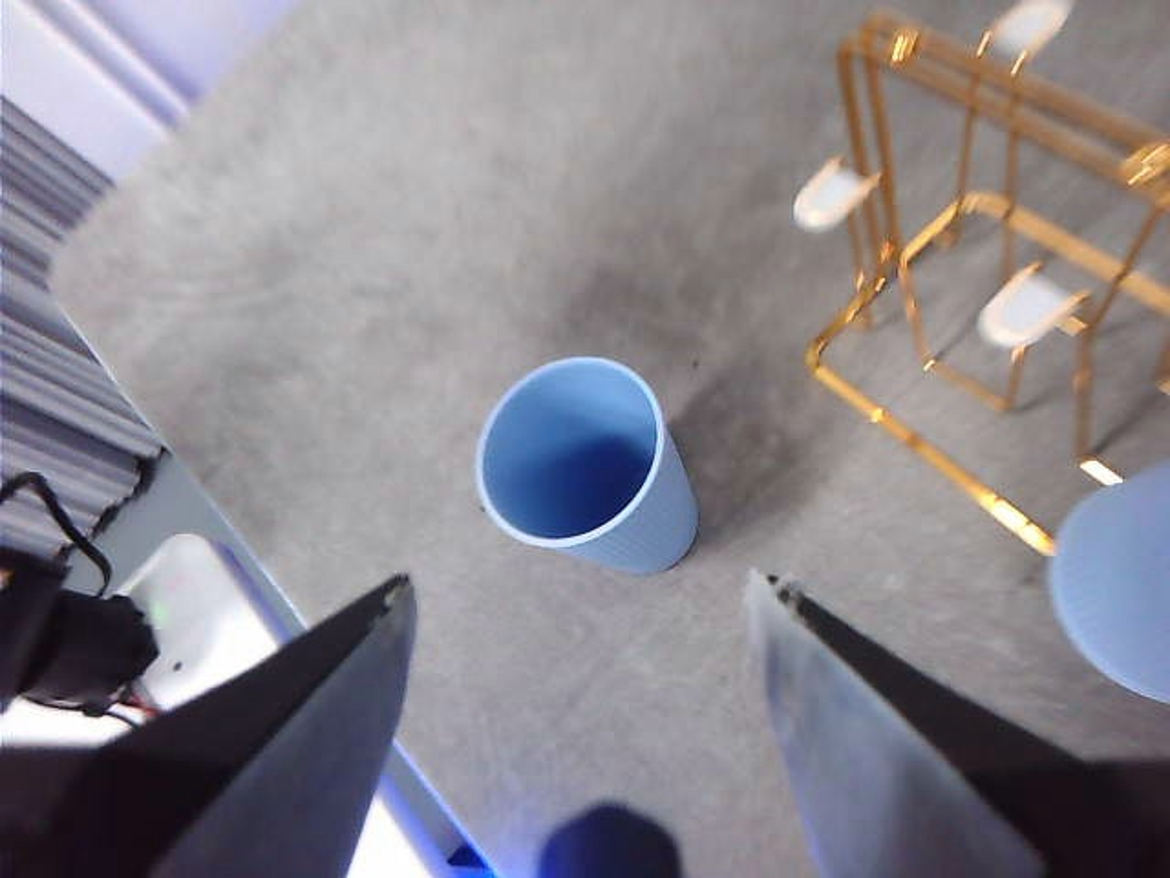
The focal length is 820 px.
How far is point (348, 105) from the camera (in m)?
0.653
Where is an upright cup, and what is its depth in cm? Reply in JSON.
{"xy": [582, 467], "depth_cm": 41.6}
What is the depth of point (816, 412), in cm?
41.9
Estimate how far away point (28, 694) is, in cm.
44.8
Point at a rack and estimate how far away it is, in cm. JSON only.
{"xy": [1031, 310], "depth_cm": 25.6}
